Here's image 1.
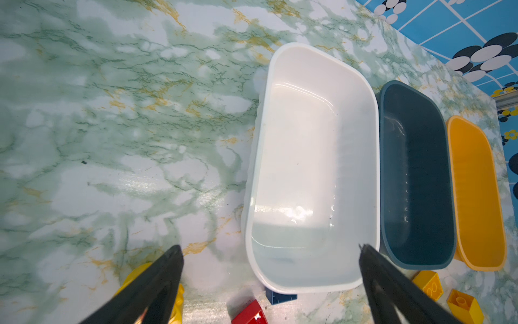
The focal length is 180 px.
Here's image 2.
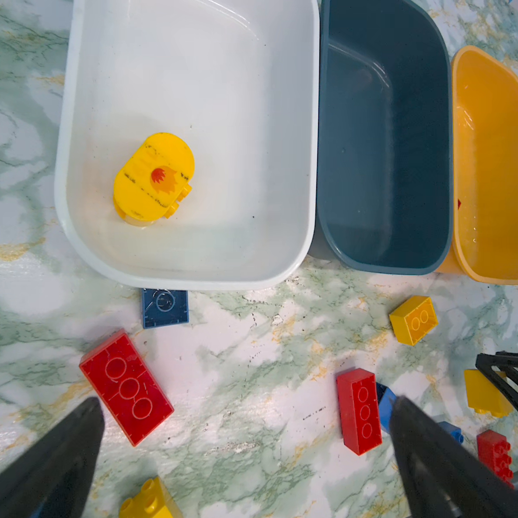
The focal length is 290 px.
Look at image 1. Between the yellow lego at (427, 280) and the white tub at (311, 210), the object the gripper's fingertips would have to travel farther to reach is the yellow lego.
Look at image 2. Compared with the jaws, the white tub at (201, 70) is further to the left in the image.
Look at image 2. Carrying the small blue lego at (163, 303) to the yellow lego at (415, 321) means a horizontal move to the right in the frame.
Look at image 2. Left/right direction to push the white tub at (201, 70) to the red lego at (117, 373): left.
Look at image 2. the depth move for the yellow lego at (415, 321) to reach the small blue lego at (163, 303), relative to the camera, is closer
